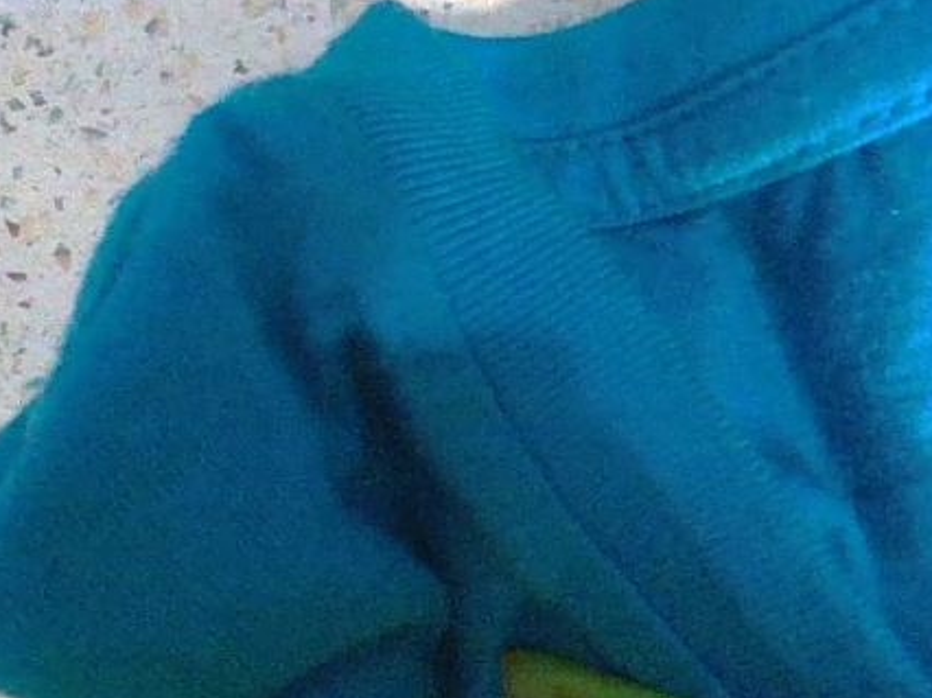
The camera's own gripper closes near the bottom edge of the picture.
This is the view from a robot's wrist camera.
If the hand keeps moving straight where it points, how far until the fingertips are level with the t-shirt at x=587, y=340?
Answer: 9 mm
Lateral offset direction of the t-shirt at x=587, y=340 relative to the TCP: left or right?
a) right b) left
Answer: a) right
